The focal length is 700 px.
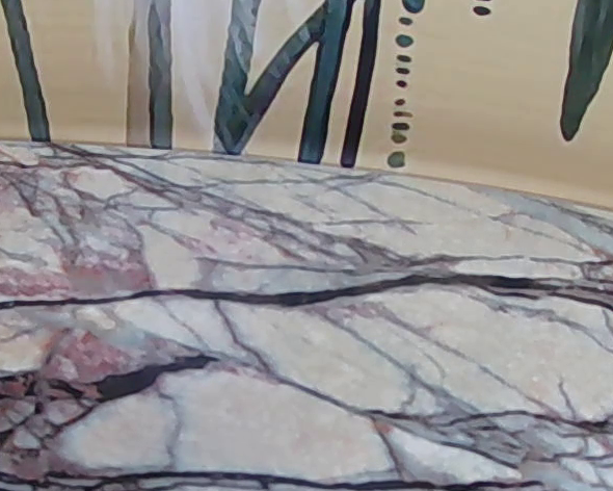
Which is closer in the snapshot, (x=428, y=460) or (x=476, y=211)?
(x=428, y=460)

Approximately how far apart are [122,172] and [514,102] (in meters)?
0.258

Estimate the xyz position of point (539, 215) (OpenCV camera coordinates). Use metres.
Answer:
(0.151, -0.022, 0.429)

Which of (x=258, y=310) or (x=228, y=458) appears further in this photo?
(x=258, y=310)

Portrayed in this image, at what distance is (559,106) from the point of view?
17.59 inches

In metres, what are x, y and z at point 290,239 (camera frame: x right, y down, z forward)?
(-0.008, -0.003, 0.354)

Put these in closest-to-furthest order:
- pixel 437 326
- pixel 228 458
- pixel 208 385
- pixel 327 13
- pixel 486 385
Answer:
1. pixel 228 458
2. pixel 208 385
3. pixel 486 385
4. pixel 437 326
5. pixel 327 13

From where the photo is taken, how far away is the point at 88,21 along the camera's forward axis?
1.294 ft

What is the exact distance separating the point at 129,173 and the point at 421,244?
6.55 inches

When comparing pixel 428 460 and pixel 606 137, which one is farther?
pixel 606 137

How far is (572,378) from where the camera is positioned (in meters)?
0.304

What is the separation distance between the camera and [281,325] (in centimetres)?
29.9

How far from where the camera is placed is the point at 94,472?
0.219 meters

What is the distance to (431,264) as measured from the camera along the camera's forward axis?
0.357 metres

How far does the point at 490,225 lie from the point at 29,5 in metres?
0.308

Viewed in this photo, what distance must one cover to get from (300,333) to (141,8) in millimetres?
226

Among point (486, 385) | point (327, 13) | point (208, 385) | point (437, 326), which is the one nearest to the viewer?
point (208, 385)

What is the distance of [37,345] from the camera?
0.263m

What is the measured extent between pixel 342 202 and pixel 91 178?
0.462 feet

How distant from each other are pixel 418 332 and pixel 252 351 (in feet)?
0.257

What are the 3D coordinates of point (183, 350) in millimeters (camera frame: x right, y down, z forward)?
(-50, 42, 276)

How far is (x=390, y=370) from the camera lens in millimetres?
287

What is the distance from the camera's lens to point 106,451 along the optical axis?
0.747 feet
